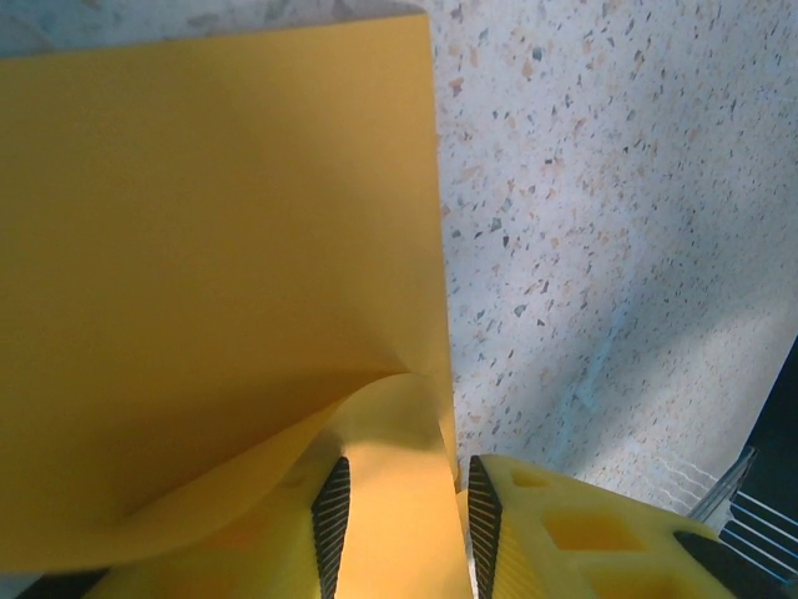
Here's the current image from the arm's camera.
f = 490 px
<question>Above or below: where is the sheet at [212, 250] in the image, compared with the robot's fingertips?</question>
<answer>above</answer>
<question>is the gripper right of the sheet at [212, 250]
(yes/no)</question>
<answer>yes</answer>
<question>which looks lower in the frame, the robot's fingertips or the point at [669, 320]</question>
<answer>the robot's fingertips</answer>
